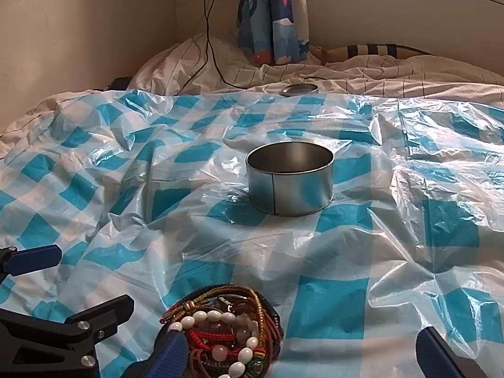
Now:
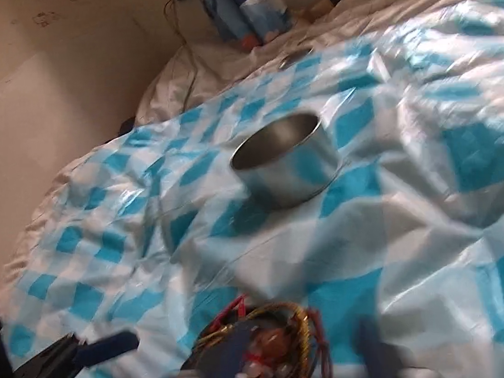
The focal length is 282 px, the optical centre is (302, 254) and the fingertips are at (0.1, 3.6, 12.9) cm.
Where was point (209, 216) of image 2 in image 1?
[208, 198]
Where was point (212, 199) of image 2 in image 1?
[211, 185]
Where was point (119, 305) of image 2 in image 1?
[89, 250]
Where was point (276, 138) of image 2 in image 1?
[292, 156]
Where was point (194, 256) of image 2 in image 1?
[189, 227]
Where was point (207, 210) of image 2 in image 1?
[205, 192]
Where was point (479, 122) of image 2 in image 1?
[451, 202]
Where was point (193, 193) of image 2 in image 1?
[190, 173]
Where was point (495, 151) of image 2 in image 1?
[457, 225]
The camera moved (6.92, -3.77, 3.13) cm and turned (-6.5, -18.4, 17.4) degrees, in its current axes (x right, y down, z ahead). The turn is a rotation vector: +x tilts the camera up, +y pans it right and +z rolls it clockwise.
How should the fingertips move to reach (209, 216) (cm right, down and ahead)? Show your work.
Match in image 1: (208, 198)
Lens distortion: small
With the camera's turn undone = (208, 198) rotated by (6.5, 18.4, -17.4) degrees = (283, 185)
Shift in x = 283 - 209 = 74 px
Pixels from centre = 283 - 302 = -19 px
Depth = (focal length * move right - pixels from centre * move ahead) / shift = (282 * 6.92 - (-19) * 3.13) / 74 = (1951.44 - (-59.47)) / 74 = 2010.91 / 74 = 27.2 cm
Right of the camera: about -9.4 cm
Down from the camera: about -3.8 cm
Offset = (right, down, depth) - fingertips = (-9.4, -3.8, 27.2) - (0.1, 3.6, 12.9) = (-9.5, -7.4, 14.3) cm
If I closed now, would that point be between the fingertips? no
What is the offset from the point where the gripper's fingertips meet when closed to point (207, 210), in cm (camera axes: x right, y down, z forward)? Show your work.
Match in image 1: (205, 192)
Lens distortion: small
With the camera's turn undone = (205, 192) rotated by (6.5, 18.4, -17.4) degrees = (279, 181)
Shift in x = 279 - 207 = 72 px
Pixels from centre = 279 - 302 = -23 px
Depth = (focal length * move right - pixels from centre * move ahead) / shift = (282 * 6.92 - (-23) * 3.13) / 72 = (1951.44 - (-71.99)) / 72 = 2023.43 / 72 = 28.1 cm
Right of the camera: about -9.9 cm
Down from the camera: about -4.6 cm
Offset = (right, down, depth) - fingertips = (-9.9, -4.6, 28.1) - (0.1, 3.6, 12.9) = (-10.0, -8.2, 15.2) cm
If I closed now, would that point be between the fingertips? no
